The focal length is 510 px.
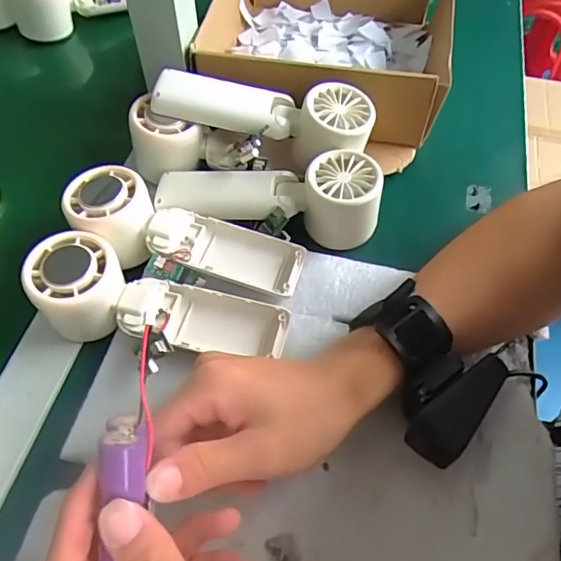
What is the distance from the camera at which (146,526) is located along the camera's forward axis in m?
0.195

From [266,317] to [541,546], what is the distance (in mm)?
199

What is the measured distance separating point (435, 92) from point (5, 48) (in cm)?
46.9

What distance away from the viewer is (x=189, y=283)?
1.142ft

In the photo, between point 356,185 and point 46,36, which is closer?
point 356,185

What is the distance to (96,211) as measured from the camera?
33.2 centimetres

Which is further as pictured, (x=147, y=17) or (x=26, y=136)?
(x=26, y=136)

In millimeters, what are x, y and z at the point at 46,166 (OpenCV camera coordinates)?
(-307, -150, 659)

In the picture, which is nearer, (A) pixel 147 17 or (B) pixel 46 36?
(A) pixel 147 17

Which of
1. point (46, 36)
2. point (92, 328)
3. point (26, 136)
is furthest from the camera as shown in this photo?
point (26, 136)

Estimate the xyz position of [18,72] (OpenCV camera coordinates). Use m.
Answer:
(-0.301, -0.239, 0.572)

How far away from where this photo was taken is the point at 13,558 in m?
0.275

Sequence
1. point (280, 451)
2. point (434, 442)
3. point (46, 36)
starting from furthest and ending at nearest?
point (46, 36) → point (434, 442) → point (280, 451)

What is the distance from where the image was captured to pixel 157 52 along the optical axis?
1.319 feet

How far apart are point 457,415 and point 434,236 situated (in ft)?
0.511

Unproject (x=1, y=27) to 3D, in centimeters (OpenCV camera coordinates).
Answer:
(-29.7, -26.9, 52.7)

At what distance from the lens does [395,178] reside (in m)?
0.418

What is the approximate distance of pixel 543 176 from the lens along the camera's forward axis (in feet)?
3.486

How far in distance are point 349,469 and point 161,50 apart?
1.116 feet

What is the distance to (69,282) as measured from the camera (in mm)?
306

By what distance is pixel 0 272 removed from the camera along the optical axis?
0.425m

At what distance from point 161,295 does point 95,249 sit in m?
0.051

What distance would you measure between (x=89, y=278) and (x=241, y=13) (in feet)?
1.138
